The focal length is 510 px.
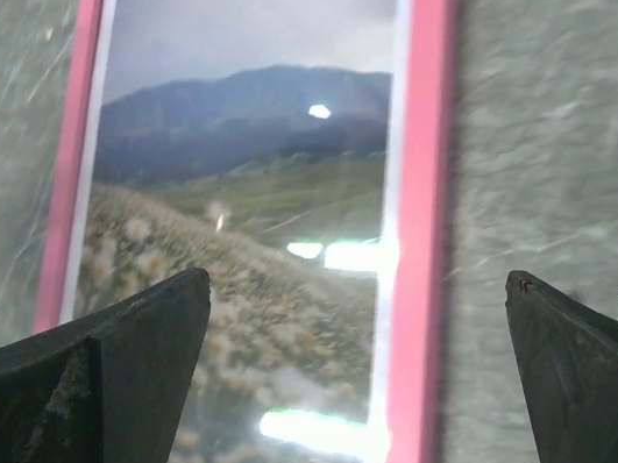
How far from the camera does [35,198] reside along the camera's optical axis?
1.630 ft

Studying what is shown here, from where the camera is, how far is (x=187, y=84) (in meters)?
0.393

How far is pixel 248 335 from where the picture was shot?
1.107 ft

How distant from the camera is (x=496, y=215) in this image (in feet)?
0.861

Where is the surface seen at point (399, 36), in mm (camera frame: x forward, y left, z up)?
(292, -54, 116)

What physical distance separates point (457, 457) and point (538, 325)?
0.178m

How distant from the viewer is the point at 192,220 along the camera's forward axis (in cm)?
37.6

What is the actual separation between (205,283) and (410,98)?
6.94 inches

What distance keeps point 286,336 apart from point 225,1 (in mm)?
250

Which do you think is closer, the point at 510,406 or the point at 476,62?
the point at 510,406

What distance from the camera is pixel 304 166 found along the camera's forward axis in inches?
12.75

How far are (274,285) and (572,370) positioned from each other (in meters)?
0.248

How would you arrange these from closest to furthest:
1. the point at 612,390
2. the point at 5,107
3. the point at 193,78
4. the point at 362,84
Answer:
the point at 612,390
the point at 362,84
the point at 193,78
the point at 5,107

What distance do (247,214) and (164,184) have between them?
0.084 meters

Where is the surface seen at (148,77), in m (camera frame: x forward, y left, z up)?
(0.418, 0.126, 0.123)

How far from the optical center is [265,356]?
329 mm

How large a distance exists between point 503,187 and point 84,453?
0.230 metres

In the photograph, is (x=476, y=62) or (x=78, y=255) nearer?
(x=476, y=62)

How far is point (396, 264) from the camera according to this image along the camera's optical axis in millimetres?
278

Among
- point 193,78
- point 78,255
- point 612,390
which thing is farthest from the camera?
point 78,255

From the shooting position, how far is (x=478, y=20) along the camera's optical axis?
0.917ft

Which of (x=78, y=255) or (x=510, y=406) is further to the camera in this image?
(x=78, y=255)

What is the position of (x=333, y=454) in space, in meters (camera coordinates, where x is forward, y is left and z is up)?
(0.290, -0.015, -0.126)
